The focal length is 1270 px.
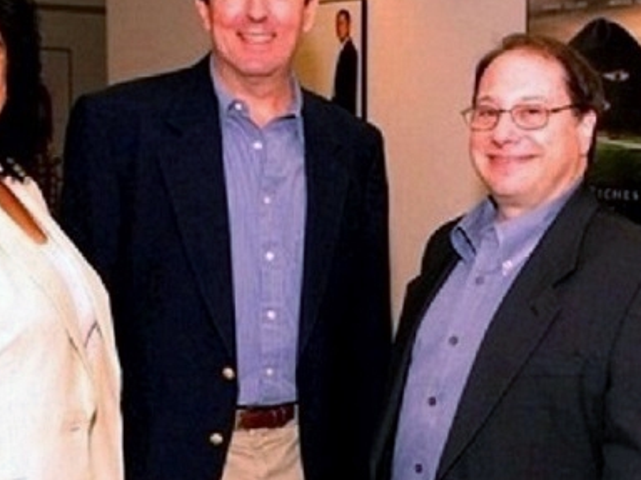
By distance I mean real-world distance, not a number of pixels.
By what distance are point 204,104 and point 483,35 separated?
283 centimetres

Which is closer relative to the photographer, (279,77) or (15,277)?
(15,277)

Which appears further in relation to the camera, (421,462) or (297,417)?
(297,417)

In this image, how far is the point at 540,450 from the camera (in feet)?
5.87

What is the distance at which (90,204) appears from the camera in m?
2.28

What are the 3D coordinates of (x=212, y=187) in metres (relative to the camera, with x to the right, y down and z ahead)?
(-0.19, -0.09, 2.28)

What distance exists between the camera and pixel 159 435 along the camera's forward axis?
2248mm

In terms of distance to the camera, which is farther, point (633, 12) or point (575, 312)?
point (633, 12)

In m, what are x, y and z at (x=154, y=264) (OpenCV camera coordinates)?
(-0.29, 0.04, 2.27)

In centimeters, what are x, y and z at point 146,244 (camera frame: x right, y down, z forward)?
(-31, 1, 227)

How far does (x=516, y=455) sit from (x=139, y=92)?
1.01 meters

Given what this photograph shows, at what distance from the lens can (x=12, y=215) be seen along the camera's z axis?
2.01 meters

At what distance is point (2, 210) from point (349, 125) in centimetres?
77

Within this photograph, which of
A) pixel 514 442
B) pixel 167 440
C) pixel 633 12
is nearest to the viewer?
pixel 514 442

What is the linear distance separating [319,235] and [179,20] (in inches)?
177

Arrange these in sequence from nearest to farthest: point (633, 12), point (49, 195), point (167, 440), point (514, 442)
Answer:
point (514, 442) < point (167, 440) < point (49, 195) < point (633, 12)

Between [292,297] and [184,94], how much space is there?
1.39 feet

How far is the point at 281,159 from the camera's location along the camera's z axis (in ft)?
7.75

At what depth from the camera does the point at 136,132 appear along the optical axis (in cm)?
231

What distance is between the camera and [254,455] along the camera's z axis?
2291mm

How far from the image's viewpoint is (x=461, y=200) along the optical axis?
5077mm

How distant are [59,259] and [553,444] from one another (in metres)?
0.82

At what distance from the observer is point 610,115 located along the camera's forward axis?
452 cm
